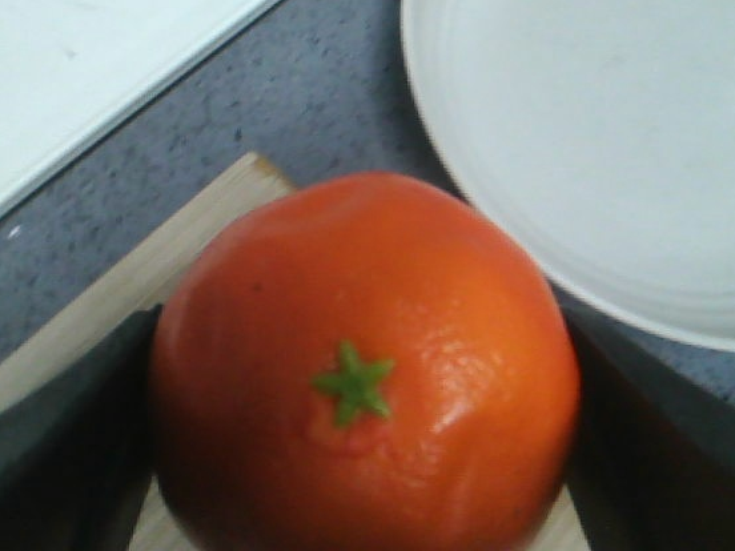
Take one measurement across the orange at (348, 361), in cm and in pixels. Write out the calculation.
Physical size ≈ 6.2 cm
Opposite edges: (152, 361), (574, 361)
Size in pixels = 574 − 152 = 422 px
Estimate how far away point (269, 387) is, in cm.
8.5
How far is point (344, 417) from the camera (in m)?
0.082
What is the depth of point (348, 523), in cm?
8.0
